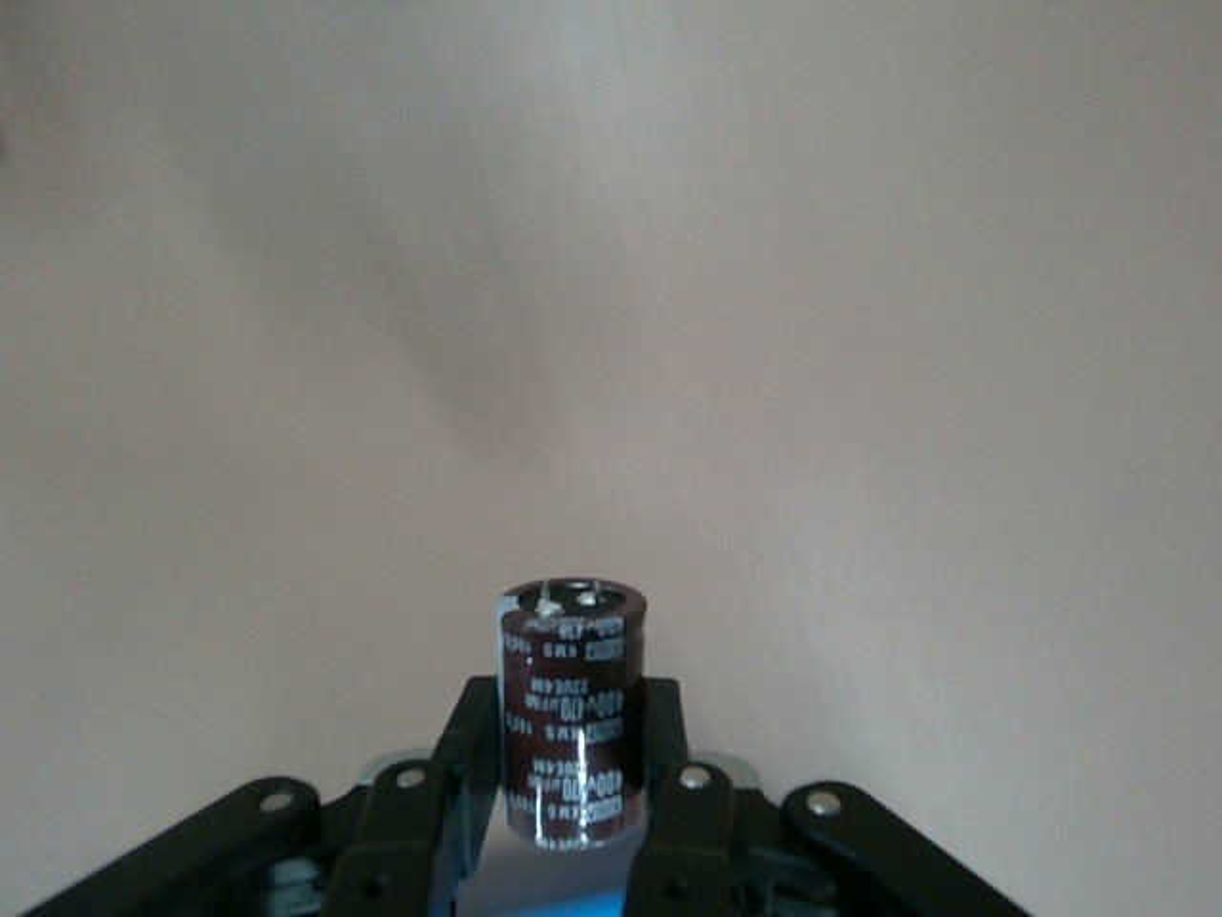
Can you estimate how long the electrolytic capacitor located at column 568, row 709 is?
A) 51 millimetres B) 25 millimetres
A

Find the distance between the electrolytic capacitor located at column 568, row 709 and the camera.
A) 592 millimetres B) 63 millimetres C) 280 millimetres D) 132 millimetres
D

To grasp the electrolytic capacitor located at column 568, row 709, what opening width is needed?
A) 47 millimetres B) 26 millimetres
B

